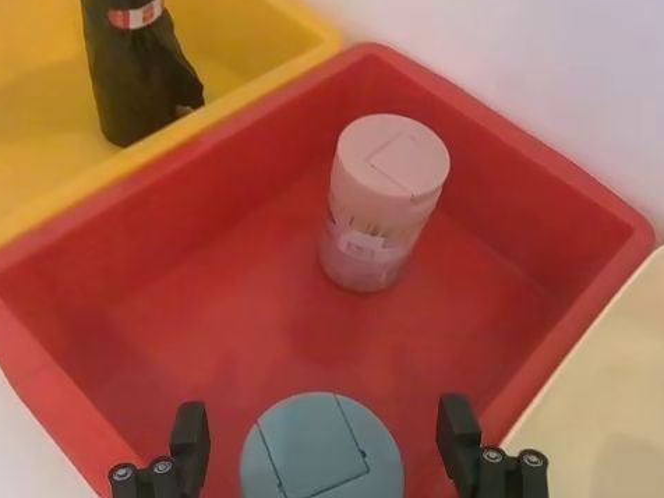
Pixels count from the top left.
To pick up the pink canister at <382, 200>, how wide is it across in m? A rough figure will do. 0.05 m.
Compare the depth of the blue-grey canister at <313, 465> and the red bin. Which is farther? The red bin.
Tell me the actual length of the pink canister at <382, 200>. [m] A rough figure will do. 0.09 m.
